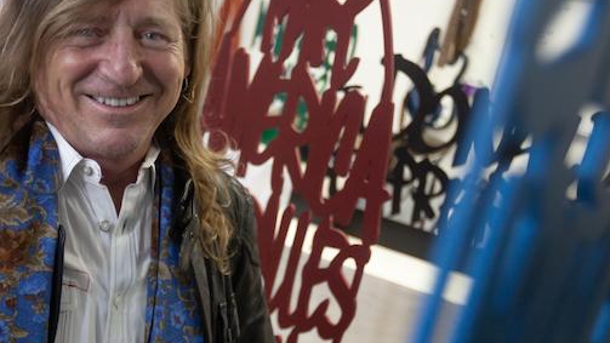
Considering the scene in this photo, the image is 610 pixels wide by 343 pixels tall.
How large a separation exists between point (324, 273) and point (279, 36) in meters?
0.65

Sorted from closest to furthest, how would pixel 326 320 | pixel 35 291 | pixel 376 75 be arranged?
pixel 35 291 → pixel 326 320 → pixel 376 75

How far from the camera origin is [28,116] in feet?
4.05

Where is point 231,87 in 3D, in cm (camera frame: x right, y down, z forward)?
(-21, -24, 241)

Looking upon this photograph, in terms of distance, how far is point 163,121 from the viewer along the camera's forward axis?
1.39m

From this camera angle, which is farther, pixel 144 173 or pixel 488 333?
pixel 144 173

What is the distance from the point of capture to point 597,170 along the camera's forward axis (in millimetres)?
284

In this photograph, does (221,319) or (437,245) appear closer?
(437,245)

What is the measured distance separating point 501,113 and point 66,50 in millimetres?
1028

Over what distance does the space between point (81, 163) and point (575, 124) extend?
1.07m

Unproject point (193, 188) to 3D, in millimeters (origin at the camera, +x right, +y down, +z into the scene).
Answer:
(-176, 27, 1348)

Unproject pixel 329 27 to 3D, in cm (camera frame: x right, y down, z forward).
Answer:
(6, -37, 220)

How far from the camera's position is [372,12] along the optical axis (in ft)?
18.7

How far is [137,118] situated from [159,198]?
0.16m

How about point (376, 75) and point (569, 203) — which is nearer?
point (569, 203)

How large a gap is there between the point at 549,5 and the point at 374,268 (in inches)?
126

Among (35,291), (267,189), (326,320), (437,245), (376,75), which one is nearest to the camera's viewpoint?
(437,245)

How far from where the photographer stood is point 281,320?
2446 millimetres

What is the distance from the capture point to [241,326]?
1411mm

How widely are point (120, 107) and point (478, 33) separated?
4.50 m

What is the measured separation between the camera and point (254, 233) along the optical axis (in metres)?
1.48

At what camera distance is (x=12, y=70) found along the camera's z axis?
1.18 m

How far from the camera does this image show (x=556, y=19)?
0.22 meters
